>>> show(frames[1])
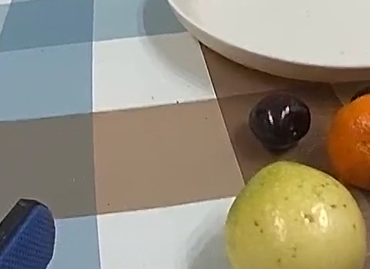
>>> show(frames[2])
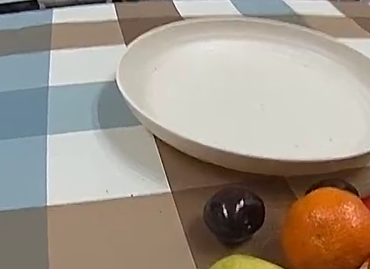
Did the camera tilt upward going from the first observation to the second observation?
yes

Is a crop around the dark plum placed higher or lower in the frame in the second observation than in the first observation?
lower

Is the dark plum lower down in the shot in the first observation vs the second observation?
no

